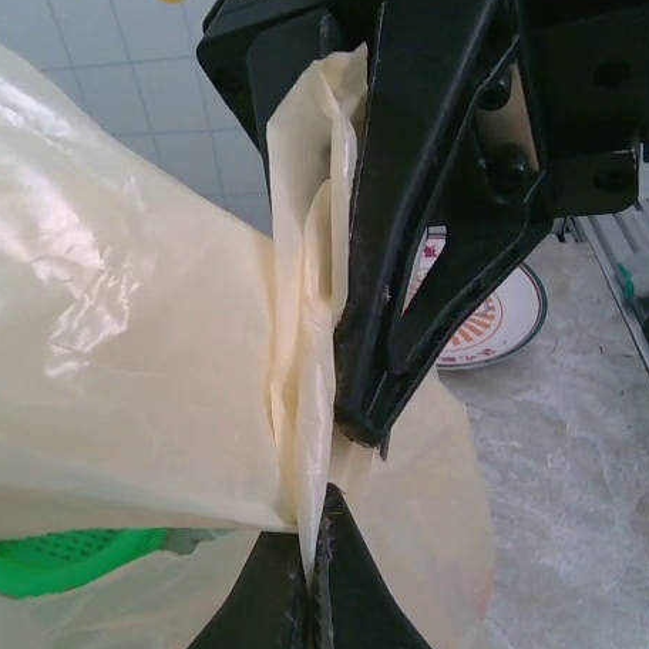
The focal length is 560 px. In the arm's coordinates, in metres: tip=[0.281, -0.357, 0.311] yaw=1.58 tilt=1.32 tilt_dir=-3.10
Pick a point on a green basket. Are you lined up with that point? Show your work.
Green basket: pixel (13, 577)
Where the gripper would land if lowered vertically: (309, 516)
Gap right in the image ≈ -0.182 m
Gap up in the image ≈ 0.085 m (measured parallel to the ground, though from here the point appears below the landing spot)
Image right, in the arm's axes = (cos(yaw), sin(yaw)) = (cos(1.58), sin(1.58)) = (-0.009, 1.000)
Image up, in the arm's axes = (-sin(yaw), cos(yaw)) = (-1.000, -0.009)
Move = gap right × image right + gap up × image up = -0.182 × (-0.009, 1.000) + 0.085 × (-1.000, -0.009) = (-0.083, -0.183) m
Goal = tip + move = (0.281, -0.357) + (-0.083, -0.183) = (0.198, -0.540) m
Length of the move = √((-0.083)² + (-0.183)²) = 0.201 m
Lined up (within 0.02 m)? 0.201 ≥ 0.02, so no
